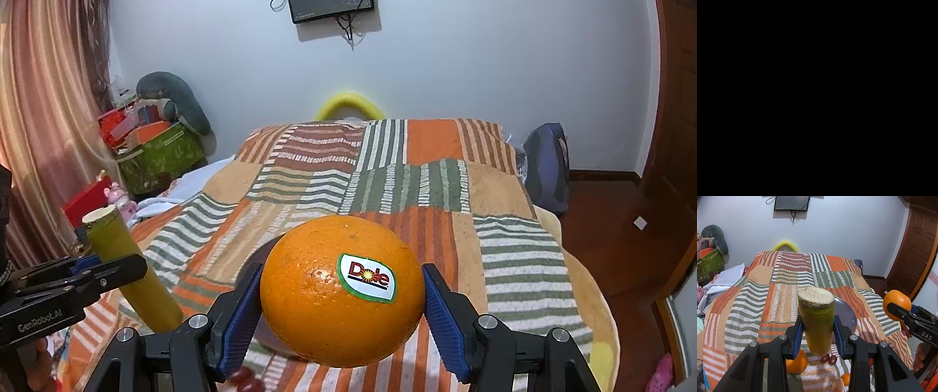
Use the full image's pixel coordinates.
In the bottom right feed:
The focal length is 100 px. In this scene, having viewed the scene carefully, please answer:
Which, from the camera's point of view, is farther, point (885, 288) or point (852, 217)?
point (885, 288)

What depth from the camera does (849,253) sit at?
144.9 cm

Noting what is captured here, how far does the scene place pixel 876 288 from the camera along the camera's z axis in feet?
5.44

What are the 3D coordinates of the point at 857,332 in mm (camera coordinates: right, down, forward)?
(125, 119, 283)

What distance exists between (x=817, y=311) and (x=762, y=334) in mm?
225

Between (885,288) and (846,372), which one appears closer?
(846,372)

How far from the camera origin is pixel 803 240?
3.869ft

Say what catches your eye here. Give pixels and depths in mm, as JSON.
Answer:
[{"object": "dark plate", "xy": [847, 316], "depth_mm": 329}]

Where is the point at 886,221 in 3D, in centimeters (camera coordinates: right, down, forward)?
(118.0, -124.0, 108.4)

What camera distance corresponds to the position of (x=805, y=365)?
6.99 inches

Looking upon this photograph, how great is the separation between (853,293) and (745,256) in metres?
1.42

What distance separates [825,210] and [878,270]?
1.57 m

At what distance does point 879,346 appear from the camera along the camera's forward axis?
0.06 m

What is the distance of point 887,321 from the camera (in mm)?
335

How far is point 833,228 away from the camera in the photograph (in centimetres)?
113.9

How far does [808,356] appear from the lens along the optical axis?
21.3cm

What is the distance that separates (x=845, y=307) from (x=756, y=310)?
0.30 metres

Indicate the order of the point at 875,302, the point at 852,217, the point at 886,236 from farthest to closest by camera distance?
the point at 886,236 → the point at 852,217 → the point at 875,302
